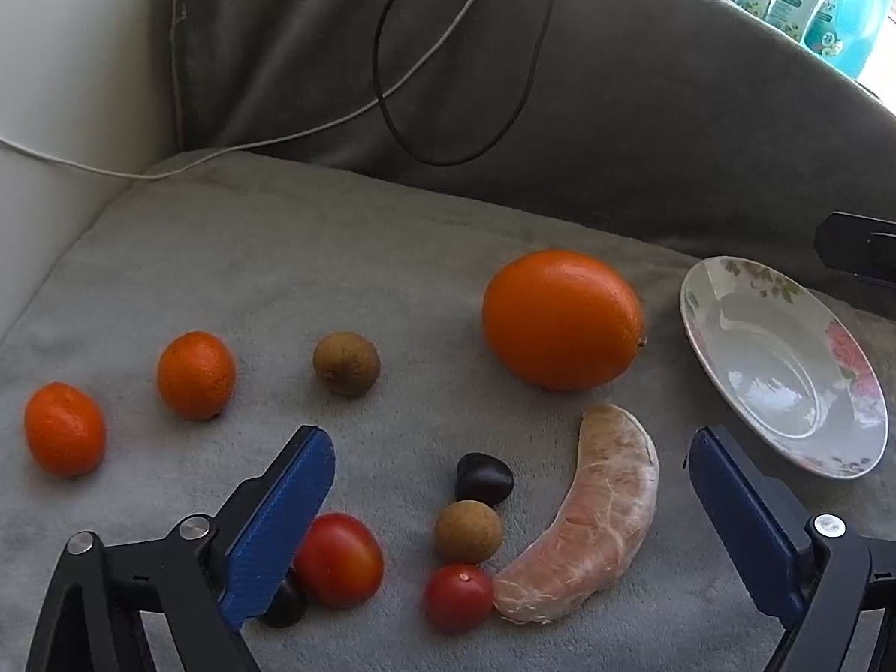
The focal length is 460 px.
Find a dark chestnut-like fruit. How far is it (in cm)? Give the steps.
Location: (482, 477)
Edge pixels: (455, 474), (515, 485)
Apparent size = sqrt((515 - 455)^2 + (485 - 474)^2) = 61 px
True size ≈ 2.4 cm
Depth = focal length * true size / apparent size = 460 * 2.4 / 61 = 18.1 cm
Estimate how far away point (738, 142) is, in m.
0.31
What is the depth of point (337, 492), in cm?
16.0
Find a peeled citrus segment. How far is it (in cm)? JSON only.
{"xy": [582, 530], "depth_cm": 16.1}
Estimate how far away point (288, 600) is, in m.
0.11
